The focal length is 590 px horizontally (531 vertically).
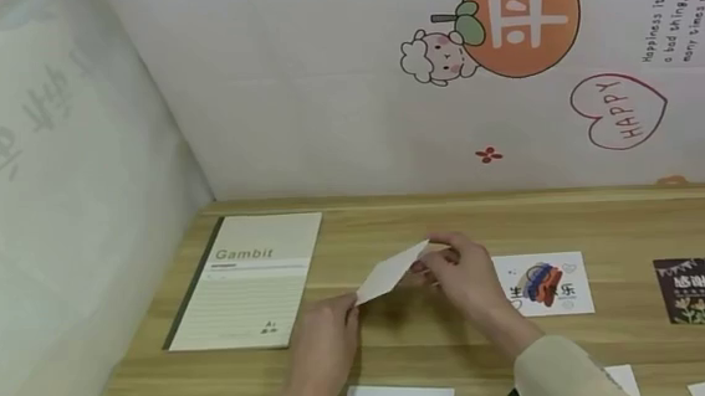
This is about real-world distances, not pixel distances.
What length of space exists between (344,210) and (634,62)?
1.494 feet

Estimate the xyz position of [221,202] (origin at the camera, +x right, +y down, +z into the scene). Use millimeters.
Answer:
(-184, 3, 902)

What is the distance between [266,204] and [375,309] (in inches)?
10.44

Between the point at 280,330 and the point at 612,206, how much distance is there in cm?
44.1

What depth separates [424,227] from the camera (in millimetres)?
835

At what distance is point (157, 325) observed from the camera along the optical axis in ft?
2.514

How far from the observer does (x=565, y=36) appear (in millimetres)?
582

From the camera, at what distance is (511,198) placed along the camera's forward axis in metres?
0.821

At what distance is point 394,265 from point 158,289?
12.21 inches

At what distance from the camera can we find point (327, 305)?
2.050ft

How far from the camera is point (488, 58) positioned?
61.7 centimetres

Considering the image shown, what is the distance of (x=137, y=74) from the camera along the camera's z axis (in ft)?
2.328

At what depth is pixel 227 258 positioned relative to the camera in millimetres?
823

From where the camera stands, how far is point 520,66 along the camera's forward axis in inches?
24.41

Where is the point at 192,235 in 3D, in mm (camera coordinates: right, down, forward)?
(-211, 52, 864)

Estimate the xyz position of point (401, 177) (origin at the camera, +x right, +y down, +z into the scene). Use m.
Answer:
(0.068, -0.031, 0.818)
